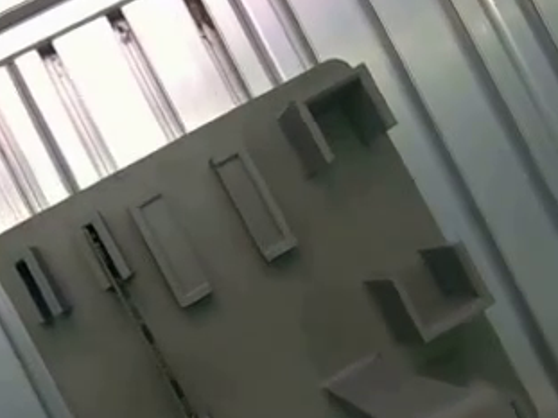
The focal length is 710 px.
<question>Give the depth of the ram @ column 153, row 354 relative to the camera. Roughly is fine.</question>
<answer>~34 cm</answer>
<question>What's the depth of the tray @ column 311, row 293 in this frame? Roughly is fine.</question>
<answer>~36 cm</answer>
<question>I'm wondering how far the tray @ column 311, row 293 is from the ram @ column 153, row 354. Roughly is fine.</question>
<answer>~8 cm</answer>
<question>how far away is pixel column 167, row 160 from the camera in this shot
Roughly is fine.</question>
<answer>~35 cm</answer>
